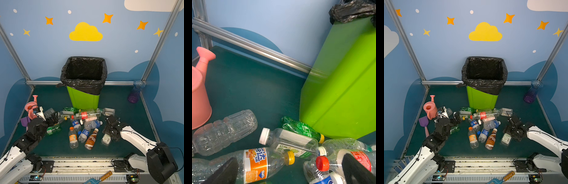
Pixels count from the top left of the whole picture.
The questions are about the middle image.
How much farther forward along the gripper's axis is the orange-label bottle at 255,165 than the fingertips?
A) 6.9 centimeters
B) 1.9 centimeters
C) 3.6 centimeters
A) 6.9 centimeters
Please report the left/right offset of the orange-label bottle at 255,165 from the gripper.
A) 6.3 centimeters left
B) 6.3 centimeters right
A) 6.3 centimeters left
